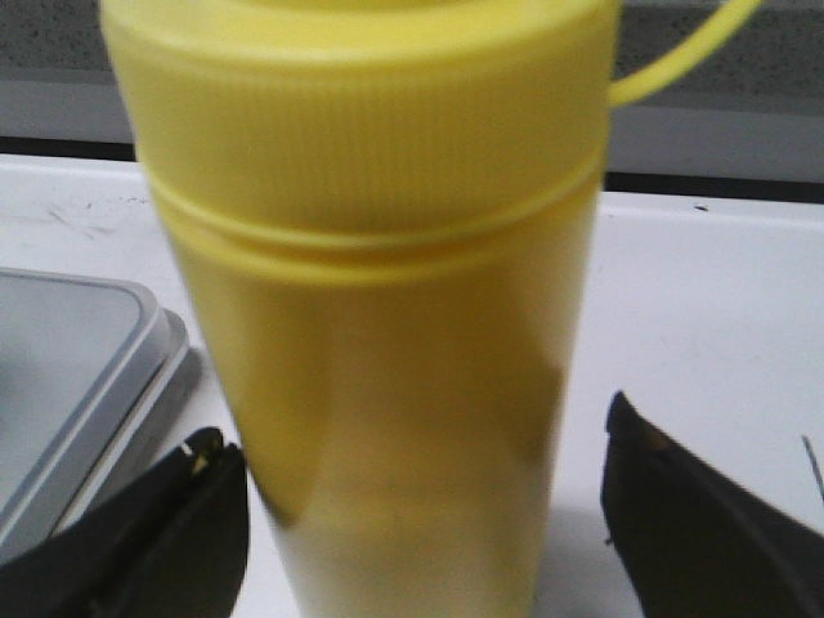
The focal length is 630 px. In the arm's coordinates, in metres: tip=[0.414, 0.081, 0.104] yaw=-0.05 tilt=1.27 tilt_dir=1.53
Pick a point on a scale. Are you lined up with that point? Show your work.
Scale: at (98, 367)
Where the gripper would land if lowered straight down: (424, 468)
Error right in the picture ≈ -0.104 m
Error up in the picture ≈ 0.075 m
Picture right, in the arm's axes = (cos(yaw), sin(yaw)) = (cos(-0.05), sin(-0.05)) = (0.999, -0.050)
Picture up, in the arm's axes = (-sin(yaw), cos(yaw)) = (0.050, 0.999)
Move = error right · picture right + error up · picture up = -0.104 · (0.999, -0.050) + 0.075 · (0.050, 0.999) = (-0.100, 0.080) m
New position = tip + move = (0.414, 0.081) + (-0.100, 0.080) = (0.314, 0.161) m
Distance to move = √((-0.100)² + 0.080²) = 0.128 m
Lined up (within 0.02 m)? 0.128 ≥ 0.02, so no
